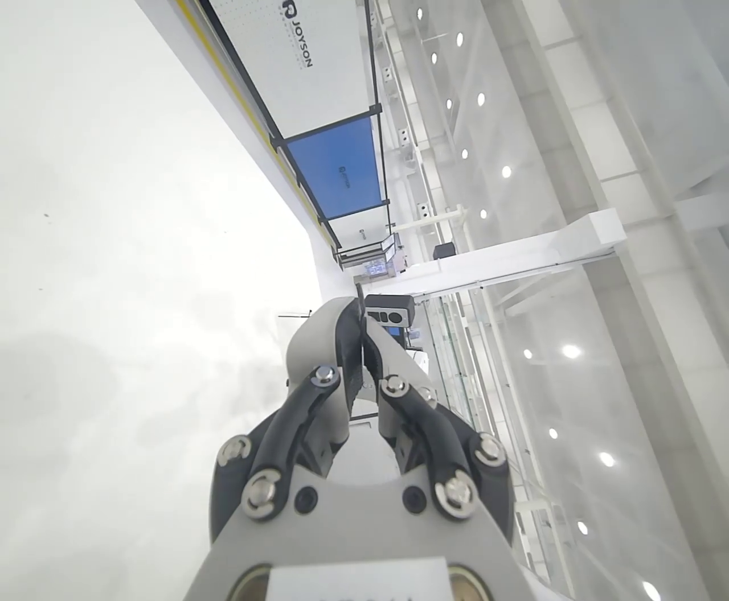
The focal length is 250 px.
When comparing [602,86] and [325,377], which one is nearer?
[325,377]

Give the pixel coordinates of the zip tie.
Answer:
(360, 295)

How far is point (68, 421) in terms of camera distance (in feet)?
0.500

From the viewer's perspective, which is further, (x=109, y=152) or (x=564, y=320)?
(x=564, y=320)

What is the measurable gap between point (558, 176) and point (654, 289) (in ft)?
5.124

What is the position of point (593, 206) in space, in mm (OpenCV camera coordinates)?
(2515, -1036, 2692)

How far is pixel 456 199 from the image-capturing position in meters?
4.515

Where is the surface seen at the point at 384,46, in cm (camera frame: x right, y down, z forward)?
(44.3, -410.0, 403.2)

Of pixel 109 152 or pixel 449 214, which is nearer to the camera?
pixel 109 152

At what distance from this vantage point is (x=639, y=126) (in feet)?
7.641

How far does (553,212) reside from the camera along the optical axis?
9.764 feet

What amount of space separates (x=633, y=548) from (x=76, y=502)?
16.119ft

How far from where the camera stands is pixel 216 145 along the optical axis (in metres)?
0.361

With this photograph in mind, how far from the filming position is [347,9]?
1203mm

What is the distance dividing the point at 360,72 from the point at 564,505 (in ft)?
18.583

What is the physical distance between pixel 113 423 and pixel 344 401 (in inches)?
7.53

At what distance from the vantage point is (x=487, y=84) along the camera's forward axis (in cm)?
349.8

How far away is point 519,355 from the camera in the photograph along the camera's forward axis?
13.308 feet
